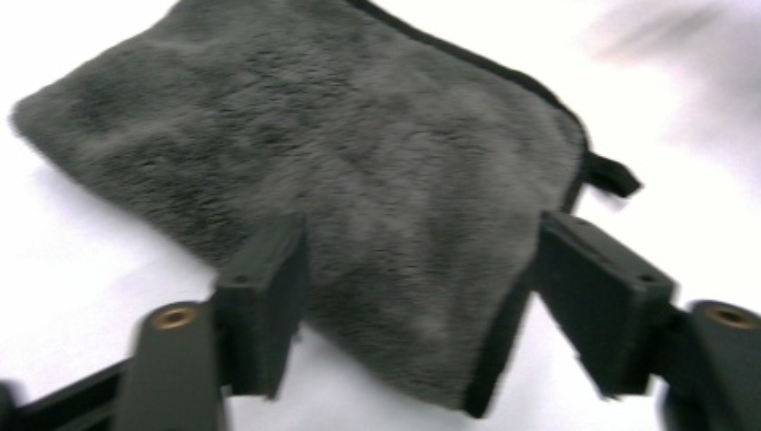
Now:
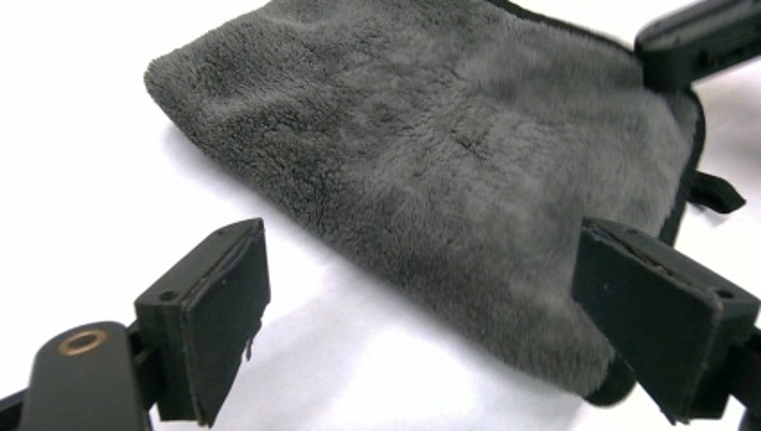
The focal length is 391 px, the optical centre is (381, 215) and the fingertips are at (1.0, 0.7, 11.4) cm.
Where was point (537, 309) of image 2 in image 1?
[410, 333]
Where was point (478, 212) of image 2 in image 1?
[359, 232]
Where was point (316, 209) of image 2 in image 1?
[195, 242]
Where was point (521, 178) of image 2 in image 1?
[408, 192]
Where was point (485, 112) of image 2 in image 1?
[377, 124]
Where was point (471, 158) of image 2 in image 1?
[358, 174]
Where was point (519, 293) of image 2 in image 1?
[391, 318]
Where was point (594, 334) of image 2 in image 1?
[465, 354]
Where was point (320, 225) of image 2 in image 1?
[202, 257]
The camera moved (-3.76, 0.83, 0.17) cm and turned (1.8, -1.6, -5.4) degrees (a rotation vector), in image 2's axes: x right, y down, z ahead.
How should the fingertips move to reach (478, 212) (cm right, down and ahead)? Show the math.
Same point in image 1: (359, 232)
Lens distortion: small
Without the rotation = (359, 232) rotated by (-1.8, 1.6, 5.4) degrees = (368, 243)
Shift in x = 368 - 478 = -110 px
Pixels from centre = 368 - 381 = -13 px
Depth = (focal length * move right - pixels from centre * move ahead) / shift = (391 * (-3.76) - (-13) * 0.17) / (-110) = (-1470.16 - (-2.21)) / (-110) = -1467.95 / (-110) = 13.3 cm
Right of the camera = (x - centre x) * depth / focal length = (478 - 381) * 13.3 / 391 = 3.3 cm
Down from the camera = (y - centre y) * depth / focal length = (212 - 215) * 13.3 / 391 = -0.1 cm
From the fingertips = (right, down, depth) - fingertips = (3.3, -0.1, 13.3) - (1.0, 0.7, 11.4) = (2.3, -0.8, 1.9) cm
Between the fingers? no
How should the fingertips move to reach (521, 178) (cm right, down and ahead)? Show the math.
Same point in image 1: (408, 192)
Lens distortion: small
Without the rotation = (408, 192) rotated by (-1.8, 1.6, 5.4) degrees = (420, 207)
Shift in x = 420 - 521 = -101 px
Pixels from centre = 420 - 381 = 39 px
Depth = (focal length * move right - pixels from centre * move ahead) / shift = (391 * (-3.76) - 39 * 0.17) / (-101) = (-1470.16 - 6.63) / (-101) = -1476.79 / (-101) = 14.6 cm
Right of the camera = (x - centre x) * depth / focal length = (521 - 381) * 14.6 / 391 = 5.2 cm
Down from the camera = (y - centre y) * depth / focal length = (178 - 215) * 14.6 / 391 = -1.4 cm
From the fingertips = (right, down, depth) - fingertips = (5.2, -1.4, 14.6) - (1.0, 0.7, 11.4) = (4.2, -2.1, 3.2) cm
Between the fingers? no
